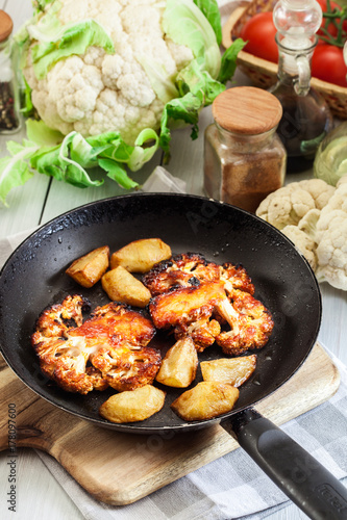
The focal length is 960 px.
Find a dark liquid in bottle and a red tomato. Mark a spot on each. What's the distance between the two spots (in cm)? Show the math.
Dark liquid in bottle: pixel (302, 127), depth ≈ 101.6 cm
Red tomato: pixel (261, 36), depth ≈ 110.9 cm
Offset in the image plane ≈ 12.2 cm
Depth offset = 110.9 − 101.6 = 9.3 cm
Distance = √(offset in the image plane² + depth offset²) = √(12.2² + 9.3²) = 15.3 cm
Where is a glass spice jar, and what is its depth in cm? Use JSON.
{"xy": [244, 148], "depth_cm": 93.2}
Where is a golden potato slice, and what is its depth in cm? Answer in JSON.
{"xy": [132, 405], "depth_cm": 77.6}
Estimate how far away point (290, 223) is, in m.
0.960
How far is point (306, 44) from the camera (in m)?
0.959
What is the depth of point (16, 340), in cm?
84.3
